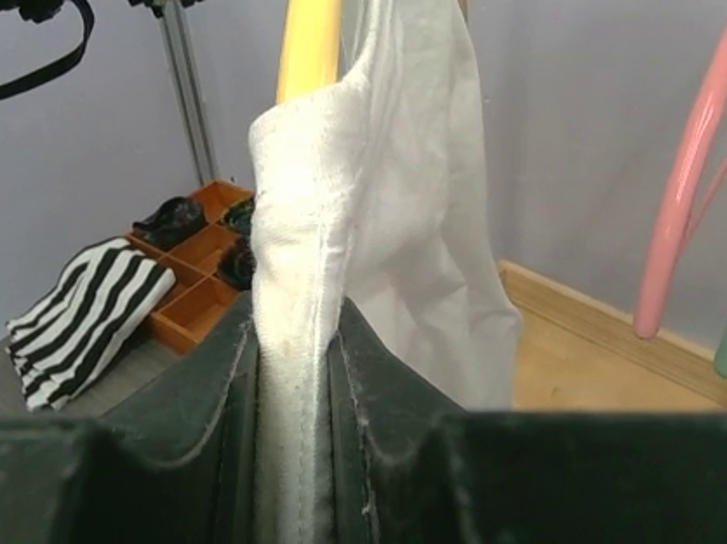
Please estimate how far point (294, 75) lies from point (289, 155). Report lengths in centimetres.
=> About 1.9 cm apart.
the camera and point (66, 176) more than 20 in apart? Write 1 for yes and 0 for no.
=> 1
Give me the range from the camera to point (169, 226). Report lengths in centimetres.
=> Somewhere near 90.8 cm.
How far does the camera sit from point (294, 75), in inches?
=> 5.1 in from the camera.
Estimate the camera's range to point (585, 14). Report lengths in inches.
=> 25.3 in from the camera.
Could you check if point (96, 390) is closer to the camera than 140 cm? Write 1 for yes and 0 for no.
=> 1
